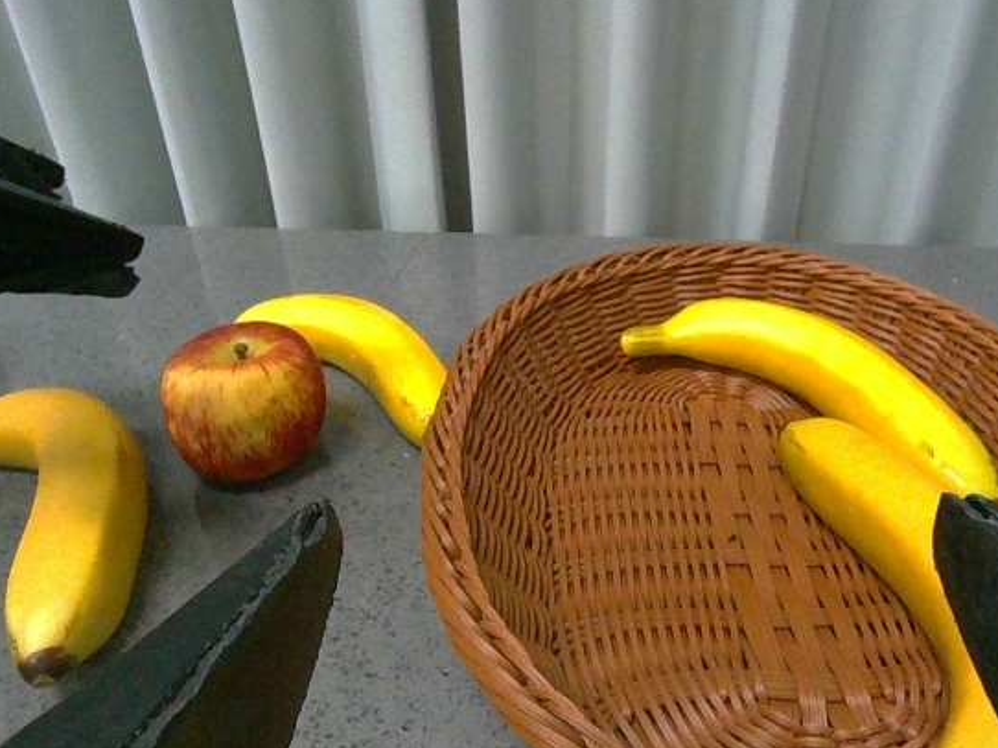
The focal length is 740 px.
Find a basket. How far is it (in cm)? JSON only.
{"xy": [641, 592], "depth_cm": 27.7}
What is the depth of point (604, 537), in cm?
30.2
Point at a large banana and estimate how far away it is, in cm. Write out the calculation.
Pixel: (772, 341)
Endpoints: (676, 315), (980, 440)
Size in the image = √((980 - 676)² + (440 - 315)²) = 329 px
True size ≈ 15.7 cm
Distance = focal length · true size / size in the image = 740 · 15.7 / 329 = 35.3 cm
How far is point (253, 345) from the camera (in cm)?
34.4
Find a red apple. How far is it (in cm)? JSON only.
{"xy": [242, 384], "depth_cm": 32.4}
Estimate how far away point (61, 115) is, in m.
0.609
